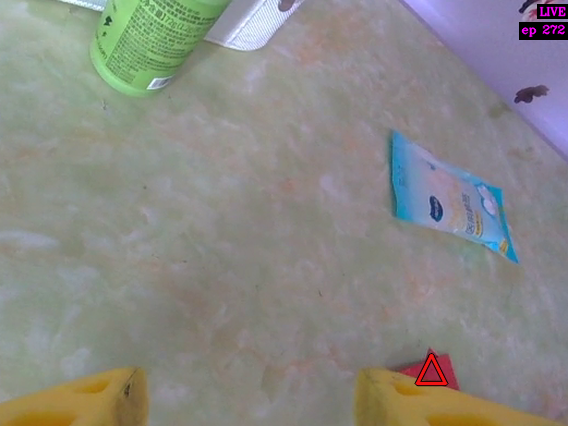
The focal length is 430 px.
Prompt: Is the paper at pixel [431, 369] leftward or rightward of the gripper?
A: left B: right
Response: B

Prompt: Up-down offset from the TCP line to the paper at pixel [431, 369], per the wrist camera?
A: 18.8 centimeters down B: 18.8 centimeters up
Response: A

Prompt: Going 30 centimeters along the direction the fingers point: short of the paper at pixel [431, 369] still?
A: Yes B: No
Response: B

